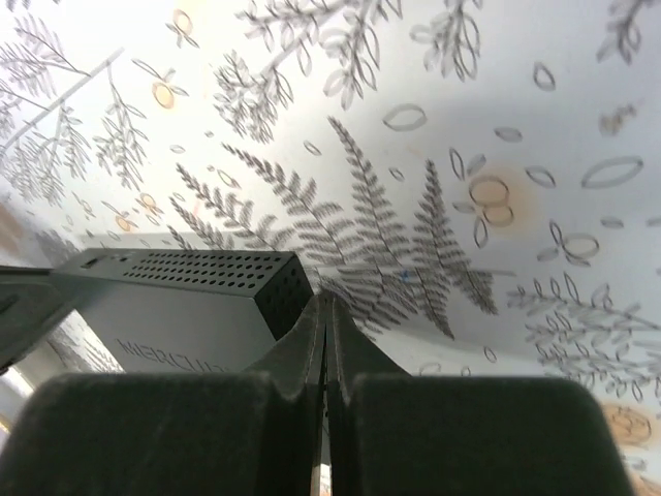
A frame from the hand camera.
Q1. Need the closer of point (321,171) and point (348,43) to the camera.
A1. Point (348,43)

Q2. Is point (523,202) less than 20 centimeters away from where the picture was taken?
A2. Yes

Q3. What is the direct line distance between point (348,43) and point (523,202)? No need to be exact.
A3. 5 centimeters

